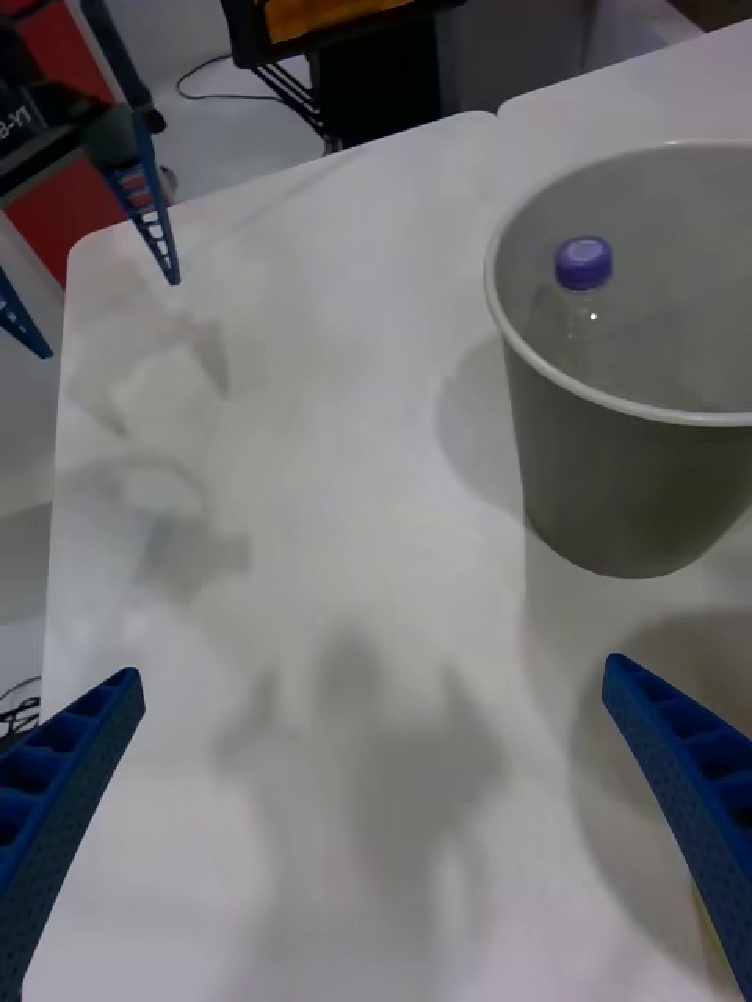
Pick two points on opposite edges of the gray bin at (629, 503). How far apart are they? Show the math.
Actual size ≈ 28.0 cm
Opposite edges: (618, 154), (618, 576)
Size in pixels = 576 − 154 = 422 px
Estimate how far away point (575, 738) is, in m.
0.418
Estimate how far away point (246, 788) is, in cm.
43.7
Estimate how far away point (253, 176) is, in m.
2.273
